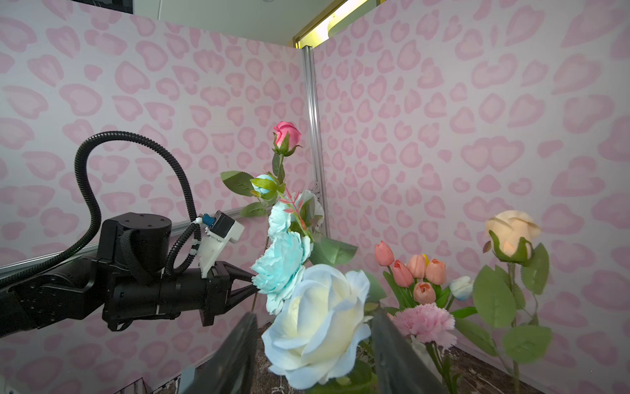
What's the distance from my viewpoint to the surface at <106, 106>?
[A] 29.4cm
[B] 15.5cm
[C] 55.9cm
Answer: [C] 55.9cm
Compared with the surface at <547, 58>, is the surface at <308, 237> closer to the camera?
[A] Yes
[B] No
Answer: [A] Yes
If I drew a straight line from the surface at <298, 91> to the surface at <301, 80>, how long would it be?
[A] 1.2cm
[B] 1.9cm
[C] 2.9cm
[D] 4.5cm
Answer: [D] 4.5cm
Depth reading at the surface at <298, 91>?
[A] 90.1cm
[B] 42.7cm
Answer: [A] 90.1cm
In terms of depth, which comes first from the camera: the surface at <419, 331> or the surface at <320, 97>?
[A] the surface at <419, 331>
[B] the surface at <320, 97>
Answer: [A] the surface at <419, 331>
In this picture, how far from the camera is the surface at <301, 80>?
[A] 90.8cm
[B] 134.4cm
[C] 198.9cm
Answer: [A] 90.8cm
